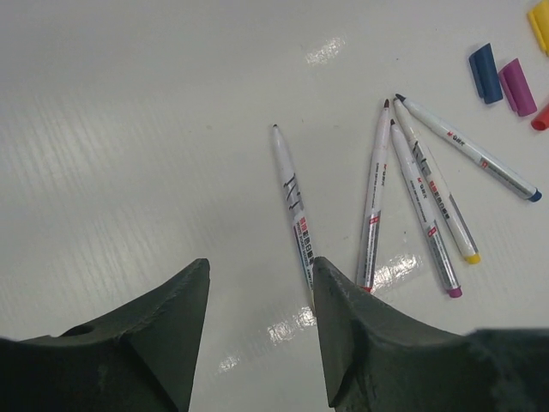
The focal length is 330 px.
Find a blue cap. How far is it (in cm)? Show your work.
Location: (481, 60)
Edge pixels: (478, 49), (492, 102)
Span in the image = sqrt((492 - 478)**2 + (102 - 49)**2) = 55 px
Actual span ~ 3.9 cm
Depth = focal length * actual span / span in the image = 330 * 3.9 / 55 = 23.4 cm
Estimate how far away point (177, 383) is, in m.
0.10
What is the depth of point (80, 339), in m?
0.06
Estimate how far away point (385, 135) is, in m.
0.23
